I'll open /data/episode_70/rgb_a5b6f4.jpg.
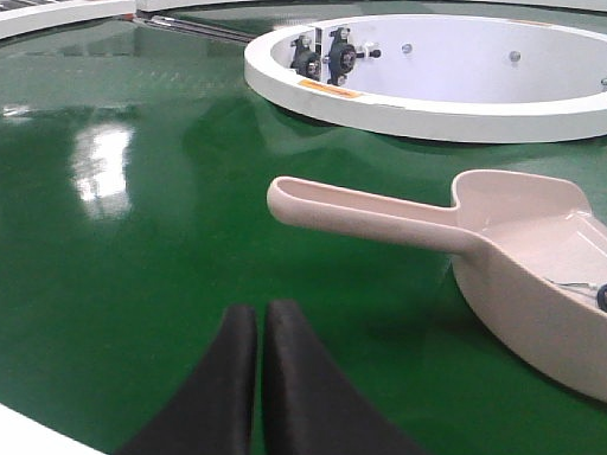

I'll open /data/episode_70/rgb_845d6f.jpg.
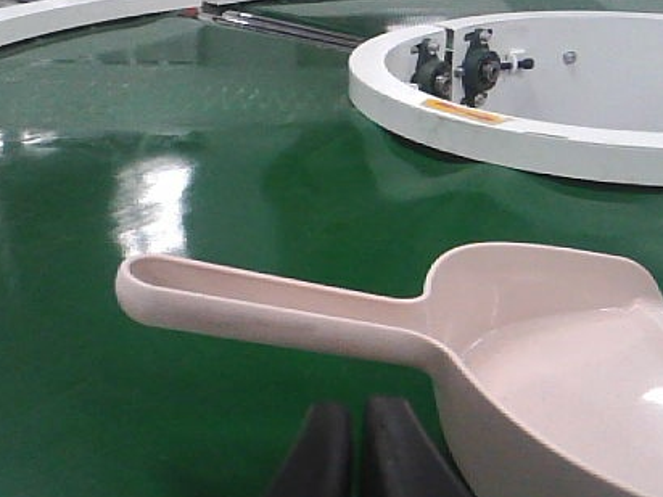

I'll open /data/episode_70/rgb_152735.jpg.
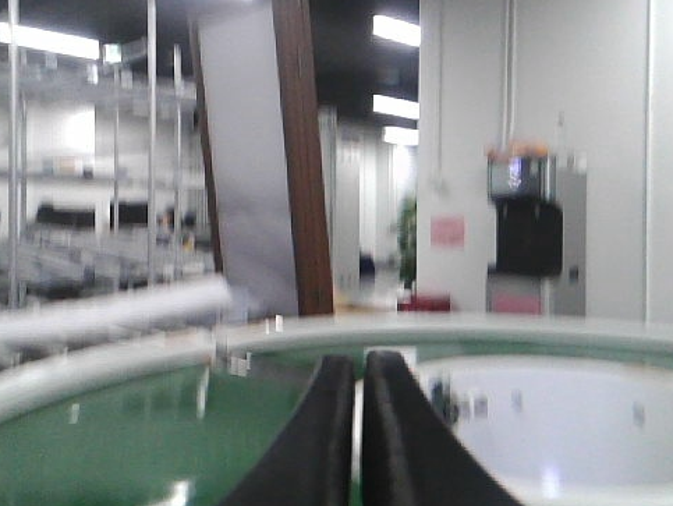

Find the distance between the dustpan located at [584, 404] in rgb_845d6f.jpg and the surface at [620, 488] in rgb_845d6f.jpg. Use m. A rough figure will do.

Approximately 0.13 m.

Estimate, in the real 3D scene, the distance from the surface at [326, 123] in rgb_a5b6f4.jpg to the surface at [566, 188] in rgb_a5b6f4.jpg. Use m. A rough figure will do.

Best guess: 0.28 m.

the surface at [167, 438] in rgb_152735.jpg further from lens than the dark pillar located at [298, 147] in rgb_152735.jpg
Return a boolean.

false

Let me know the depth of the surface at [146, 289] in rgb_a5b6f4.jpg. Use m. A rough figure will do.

0.39 m or so.

